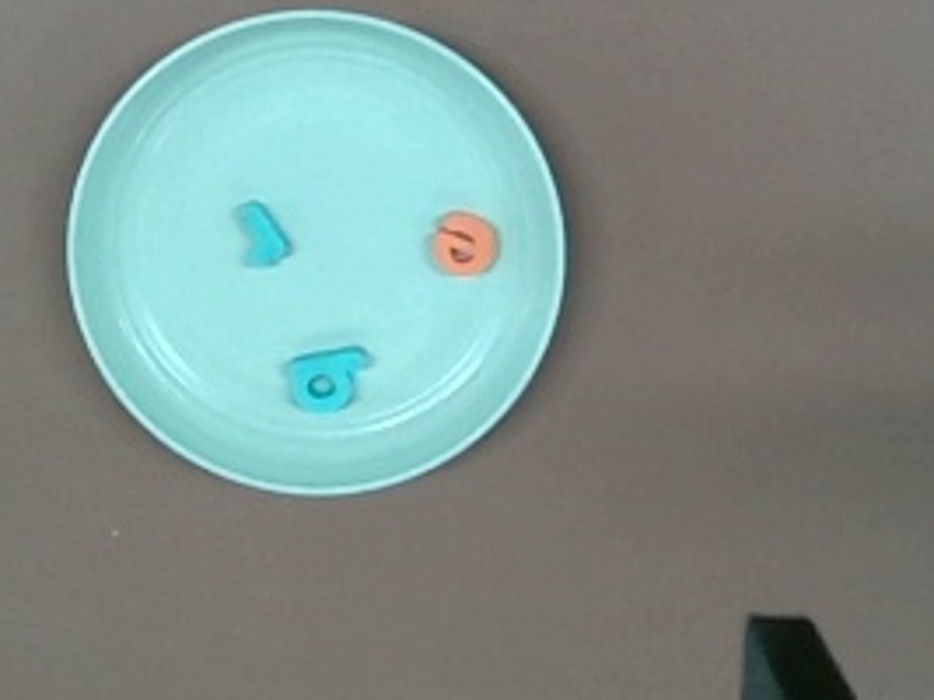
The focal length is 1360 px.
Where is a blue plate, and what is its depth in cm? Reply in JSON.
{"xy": [316, 208], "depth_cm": 55.9}
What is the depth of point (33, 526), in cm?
58.7
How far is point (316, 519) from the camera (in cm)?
58.5
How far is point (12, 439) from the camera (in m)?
0.581
